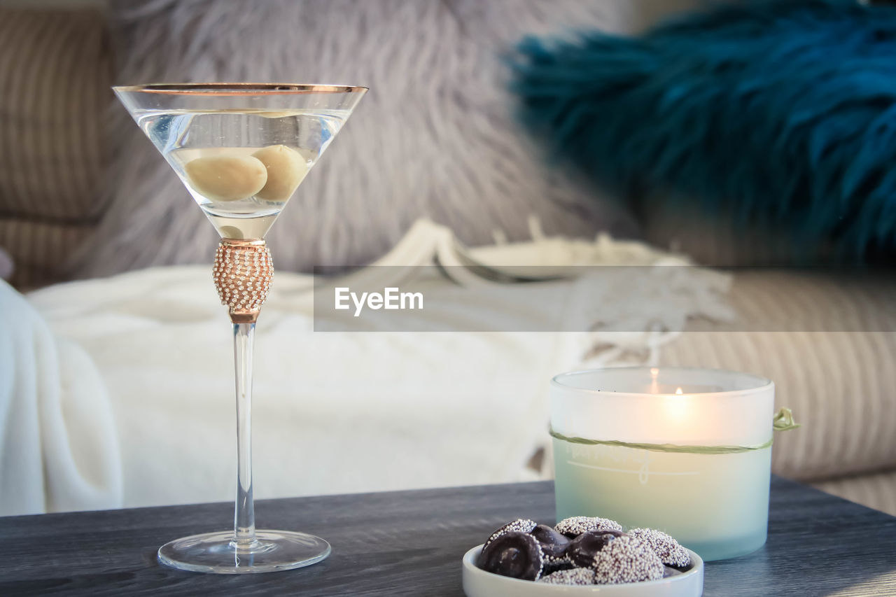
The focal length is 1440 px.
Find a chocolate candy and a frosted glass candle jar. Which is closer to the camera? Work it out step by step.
Chocolate candy: pixel (626, 562), depth ≈ 60.2 cm
Frosted glass candle jar: pixel (666, 452), depth ≈ 69.1 cm
Depths: 60.2 < 69.1
Answer: chocolate candy
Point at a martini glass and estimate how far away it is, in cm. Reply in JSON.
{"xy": [243, 209], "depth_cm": 69.0}
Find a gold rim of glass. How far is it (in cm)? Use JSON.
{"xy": [239, 88], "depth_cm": 65.7}
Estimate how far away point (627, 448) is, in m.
0.695
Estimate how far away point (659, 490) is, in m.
0.693
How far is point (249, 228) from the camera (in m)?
0.700
